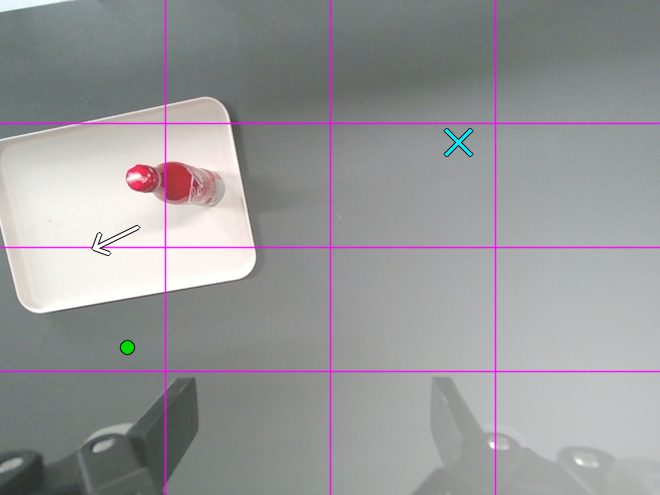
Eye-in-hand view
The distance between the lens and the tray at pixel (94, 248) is 0.605 m.
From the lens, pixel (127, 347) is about 0.615 m away.
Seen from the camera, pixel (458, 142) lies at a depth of 0.569 m.
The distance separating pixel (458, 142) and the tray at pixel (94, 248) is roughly 0.568 m.
